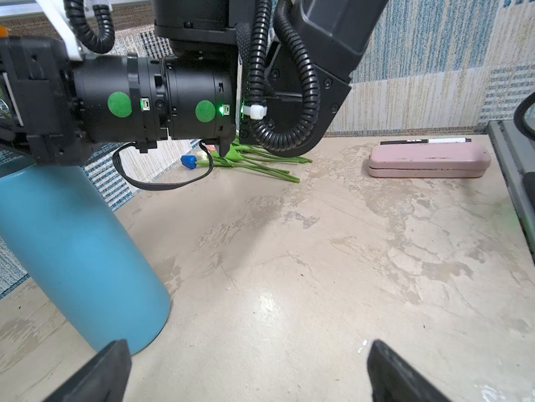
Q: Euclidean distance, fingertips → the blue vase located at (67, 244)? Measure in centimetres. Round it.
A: 20 cm.
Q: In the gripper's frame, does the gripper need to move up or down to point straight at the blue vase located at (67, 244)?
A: Down.
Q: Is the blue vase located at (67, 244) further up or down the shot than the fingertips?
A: Up.
